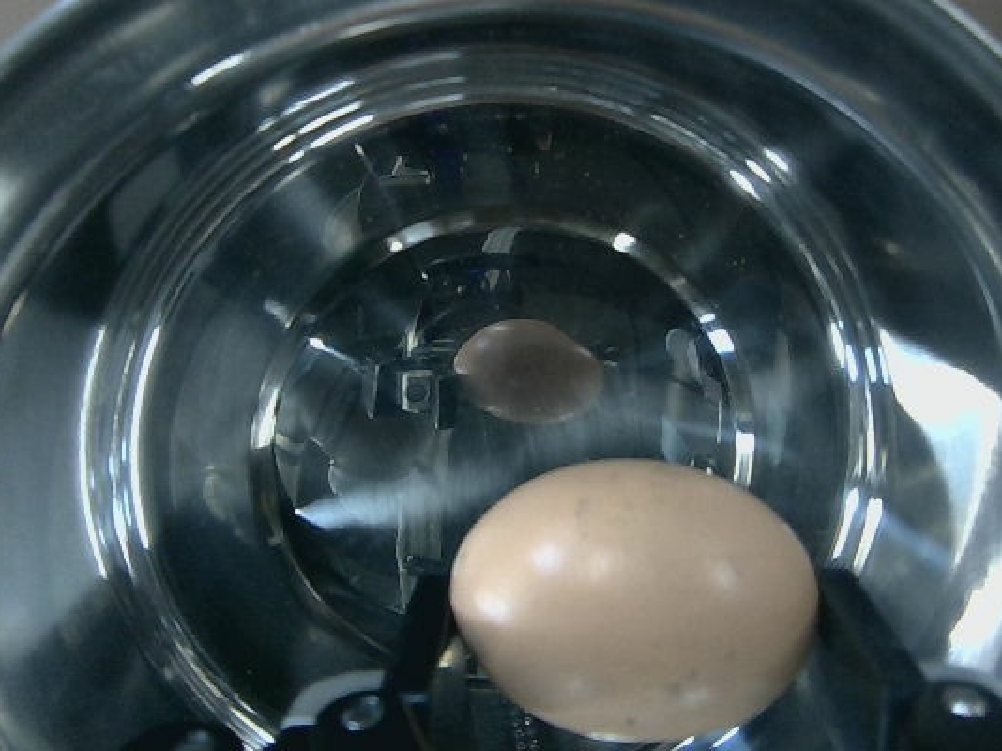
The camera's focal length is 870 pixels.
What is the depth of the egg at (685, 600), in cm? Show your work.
Physical size: about 5.8 cm
Edge pixels: (451, 600), (815, 600)
Size in the image = 815 - 451 = 364 px
Distance from the camera = focal length * physical size / size in the image = 870 * 5.8 / 364 = 13.9 cm
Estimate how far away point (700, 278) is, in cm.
23.3
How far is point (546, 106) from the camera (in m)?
0.197
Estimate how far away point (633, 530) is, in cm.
13.5
